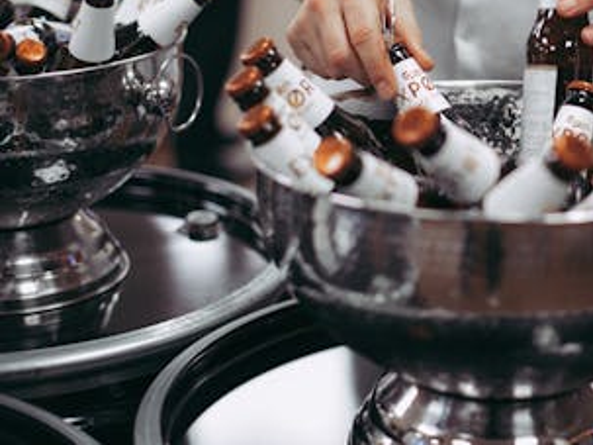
Operator: How far is the beer bottle located at x=550, y=53 from where the picture was taken in centimetres? Leave out the unit.
Robot: 182
Operator: distance from camera to the stainless steel bowl located at x=509, y=269 in centimetres? Leave out the unit.
Robot: 123
Operator: Please compute the straight-line distance between the stainless steel bowl located at x=509, y=269 and the spot at pixel x=120, y=120. (in centimetres) Leave out the unit.
Robot: 50
